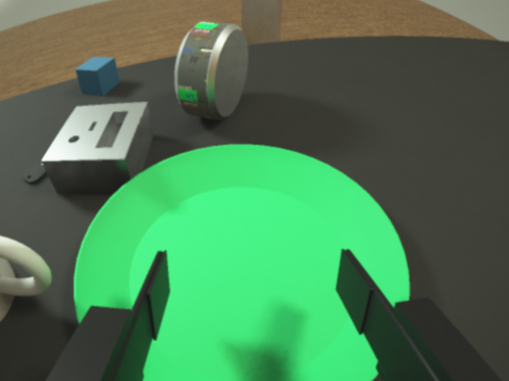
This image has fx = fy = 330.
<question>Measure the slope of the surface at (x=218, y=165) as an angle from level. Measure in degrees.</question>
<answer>31</answer>
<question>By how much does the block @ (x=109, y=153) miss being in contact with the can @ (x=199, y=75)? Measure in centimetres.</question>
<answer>2.5</answer>
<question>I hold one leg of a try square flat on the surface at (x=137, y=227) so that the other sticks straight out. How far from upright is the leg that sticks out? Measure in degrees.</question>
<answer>29</answer>
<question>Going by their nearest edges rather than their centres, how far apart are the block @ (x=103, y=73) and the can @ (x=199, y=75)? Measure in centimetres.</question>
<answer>11.4</answer>
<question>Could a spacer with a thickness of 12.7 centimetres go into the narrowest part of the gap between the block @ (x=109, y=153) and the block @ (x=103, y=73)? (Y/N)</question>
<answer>N</answer>
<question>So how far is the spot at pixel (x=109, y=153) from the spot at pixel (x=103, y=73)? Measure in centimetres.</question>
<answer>16.0</answer>
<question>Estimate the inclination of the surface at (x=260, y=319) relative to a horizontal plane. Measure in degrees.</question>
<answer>0</answer>
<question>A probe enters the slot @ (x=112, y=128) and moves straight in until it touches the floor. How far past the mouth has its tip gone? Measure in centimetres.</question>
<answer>1.1</answer>
